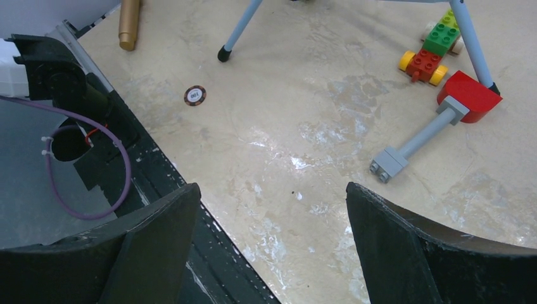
**Question:** Is the red block seen at 478,98 left or right of the gripper, and by how much? No need to be exact.
**Answer:** 26 cm to the right

**Question:** Is the small round token left or right of the gripper, and by how much? No need to be exact.
**Answer:** 13 cm to the left

**Question:** From the tips of the fingers, how far forward along the approach axis is the red block seen at 478,98? No need to be exact.
**Answer:** 21 cm

